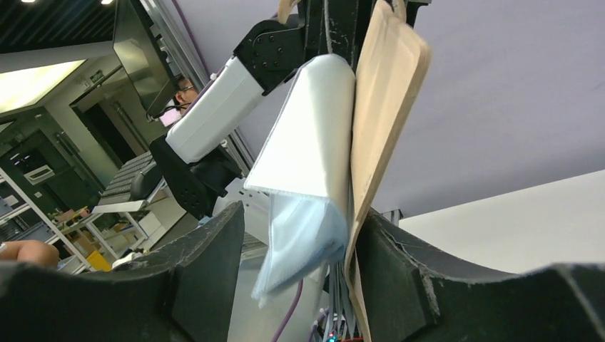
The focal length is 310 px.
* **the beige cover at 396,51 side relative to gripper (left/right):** right
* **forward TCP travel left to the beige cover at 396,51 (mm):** 10
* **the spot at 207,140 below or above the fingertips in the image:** above
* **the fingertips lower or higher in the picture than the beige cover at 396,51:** lower
